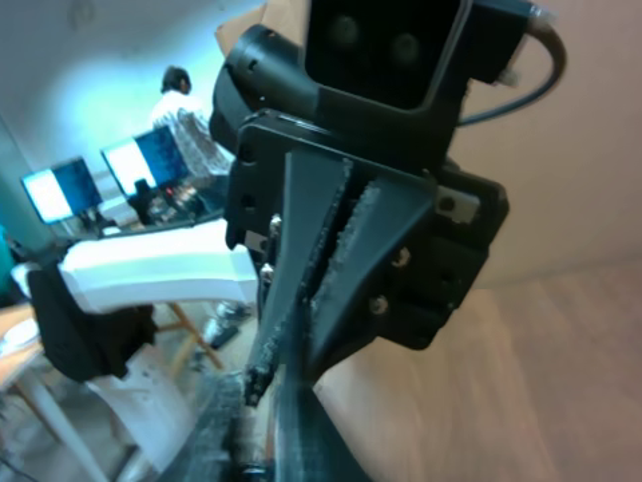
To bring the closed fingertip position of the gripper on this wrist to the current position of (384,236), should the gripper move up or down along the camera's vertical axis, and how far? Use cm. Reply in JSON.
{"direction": "up", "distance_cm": 3.6}

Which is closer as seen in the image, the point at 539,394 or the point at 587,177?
the point at 539,394

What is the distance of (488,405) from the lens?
0.70 meters

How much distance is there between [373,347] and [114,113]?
3.50m

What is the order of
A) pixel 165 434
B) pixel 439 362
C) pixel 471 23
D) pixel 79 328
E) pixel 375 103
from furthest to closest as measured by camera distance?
pixel 439 362
pixel 165 434
pixel 79 328
pixel 375 103
pixel 471 23

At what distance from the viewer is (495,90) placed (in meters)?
0.80

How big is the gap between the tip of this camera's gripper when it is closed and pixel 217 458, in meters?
0.04

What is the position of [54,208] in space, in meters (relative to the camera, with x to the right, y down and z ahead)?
(-2.118, -0.260, 3.238)

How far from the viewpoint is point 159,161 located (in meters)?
3.04

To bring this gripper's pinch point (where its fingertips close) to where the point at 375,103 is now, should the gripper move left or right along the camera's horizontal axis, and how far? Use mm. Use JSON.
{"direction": "right", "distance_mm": 28}

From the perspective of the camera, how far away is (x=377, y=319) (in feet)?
0.56

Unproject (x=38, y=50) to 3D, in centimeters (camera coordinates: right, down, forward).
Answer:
(-238.0, -160.8, 339.9)

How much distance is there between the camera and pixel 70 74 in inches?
136.33

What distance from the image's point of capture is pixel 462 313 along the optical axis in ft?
3.04

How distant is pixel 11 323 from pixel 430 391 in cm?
196.1

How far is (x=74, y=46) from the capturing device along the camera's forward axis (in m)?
3.37

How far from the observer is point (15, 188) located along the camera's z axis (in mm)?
3902

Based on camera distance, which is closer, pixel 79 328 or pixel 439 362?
pixel 79 328

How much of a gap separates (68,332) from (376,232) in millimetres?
350

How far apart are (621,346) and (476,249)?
717mm

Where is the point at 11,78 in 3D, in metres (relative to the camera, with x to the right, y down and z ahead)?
(-2.706, -1.424, 3.508)

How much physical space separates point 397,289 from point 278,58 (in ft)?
0.48

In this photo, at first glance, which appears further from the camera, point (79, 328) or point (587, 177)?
point (587, 177)

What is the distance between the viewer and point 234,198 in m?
0.17

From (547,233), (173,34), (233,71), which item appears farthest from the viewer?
(173,34)

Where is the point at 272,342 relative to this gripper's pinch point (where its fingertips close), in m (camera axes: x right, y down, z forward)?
(-0.003, -0.009, 0.014)

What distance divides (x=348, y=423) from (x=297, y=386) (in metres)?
0.71
